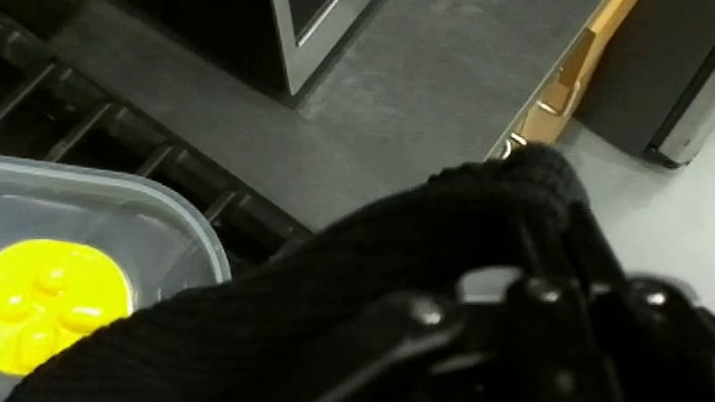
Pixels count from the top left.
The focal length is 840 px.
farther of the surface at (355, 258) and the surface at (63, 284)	the surface at (63, 284)
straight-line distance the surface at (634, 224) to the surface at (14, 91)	119 cm
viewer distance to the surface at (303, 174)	67 cm
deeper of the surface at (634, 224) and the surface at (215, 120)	the surface at (634, 224)
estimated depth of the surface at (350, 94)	71 cm
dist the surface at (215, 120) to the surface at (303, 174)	9 cm
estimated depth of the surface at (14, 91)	66 cm
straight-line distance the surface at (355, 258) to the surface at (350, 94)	55 cm
